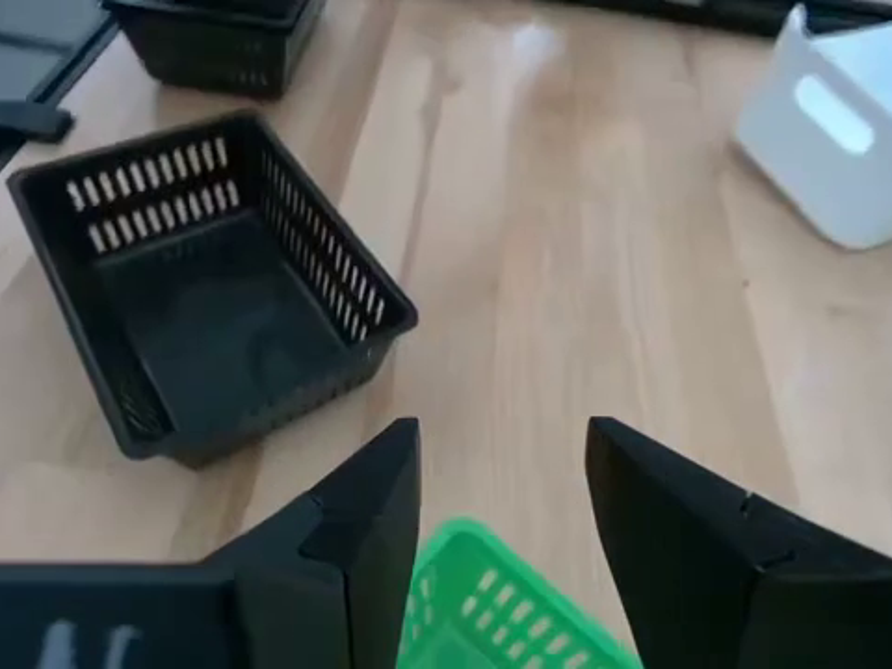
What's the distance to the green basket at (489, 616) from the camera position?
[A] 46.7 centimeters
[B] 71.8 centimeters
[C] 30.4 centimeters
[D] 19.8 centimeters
[D]
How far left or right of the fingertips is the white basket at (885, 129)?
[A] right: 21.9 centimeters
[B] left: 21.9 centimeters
[A]
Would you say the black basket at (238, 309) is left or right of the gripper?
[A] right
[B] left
[B]
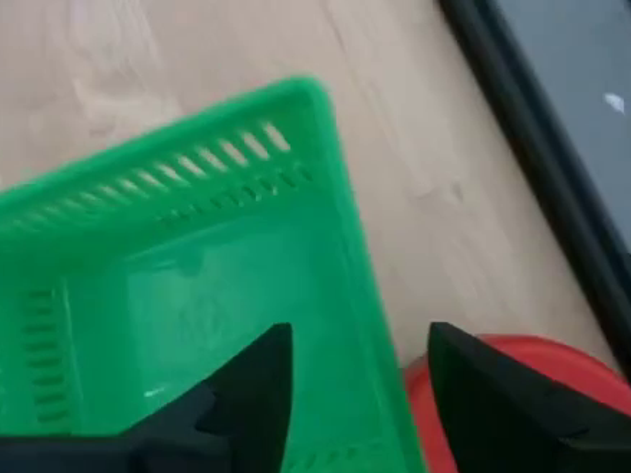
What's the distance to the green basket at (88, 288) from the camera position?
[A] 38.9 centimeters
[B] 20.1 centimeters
[B]
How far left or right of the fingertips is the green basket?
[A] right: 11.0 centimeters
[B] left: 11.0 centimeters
[B]
